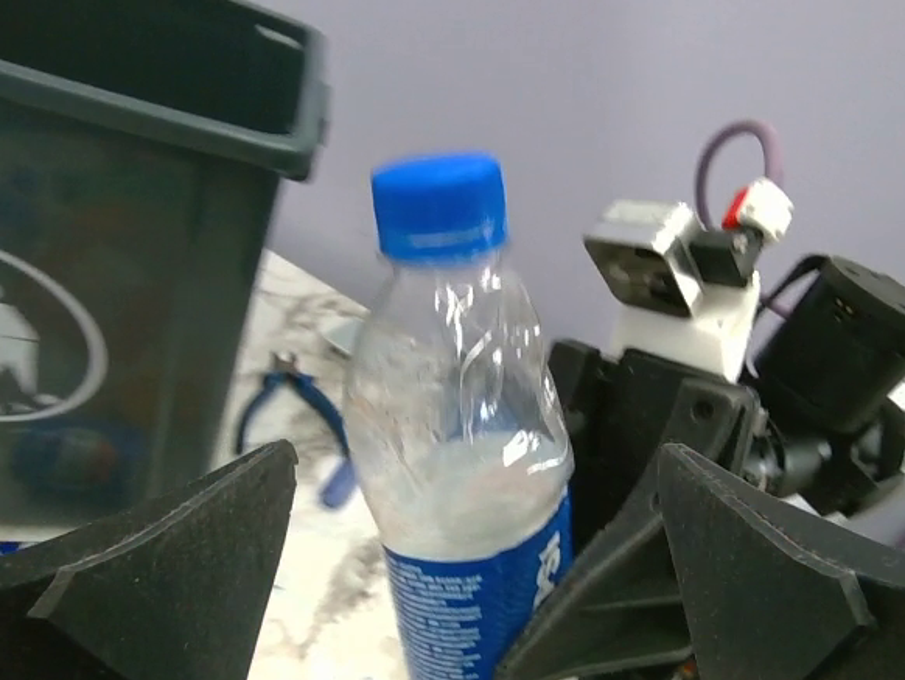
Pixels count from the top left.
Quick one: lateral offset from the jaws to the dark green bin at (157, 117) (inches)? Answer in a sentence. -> The side-to-side move that centers the gripper on the dark green bin at (157, 117) is 5.6 in to the left.
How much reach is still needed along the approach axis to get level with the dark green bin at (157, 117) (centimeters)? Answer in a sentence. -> Looking down the gripper's axis, the fingertips are behind the dark green bin at (157, 117) by 17.2 cm.
